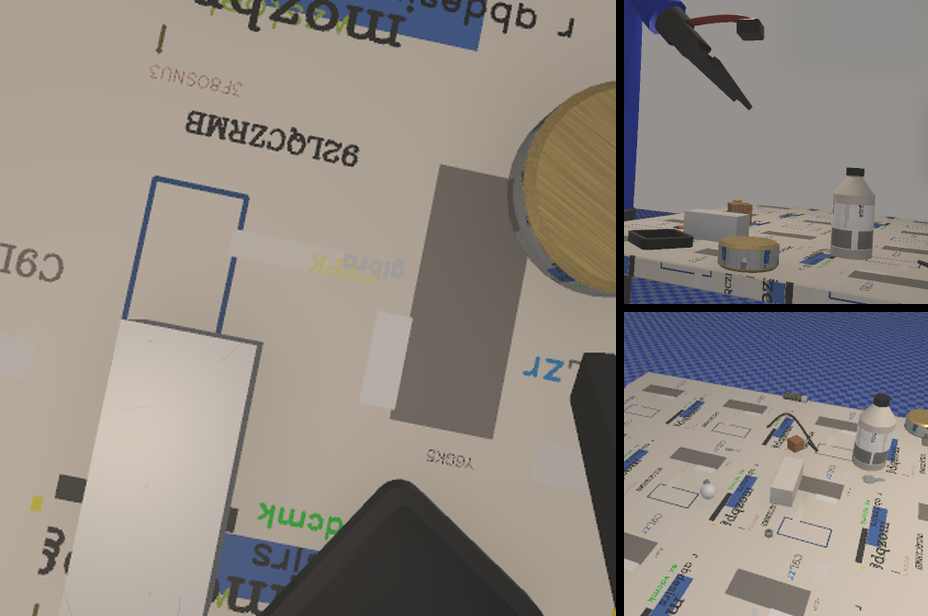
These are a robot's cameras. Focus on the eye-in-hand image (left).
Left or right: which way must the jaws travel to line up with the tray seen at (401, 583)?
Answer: Easy: right.
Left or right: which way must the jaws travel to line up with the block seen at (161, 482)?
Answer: Easy: left.
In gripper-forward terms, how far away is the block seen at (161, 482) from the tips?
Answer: Close to 3.9 in.
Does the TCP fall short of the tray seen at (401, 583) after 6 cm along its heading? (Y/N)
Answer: Y
